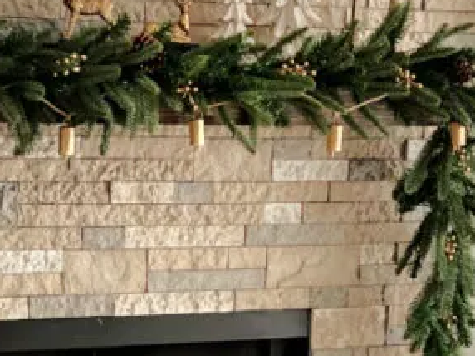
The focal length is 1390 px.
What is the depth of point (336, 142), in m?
2.87
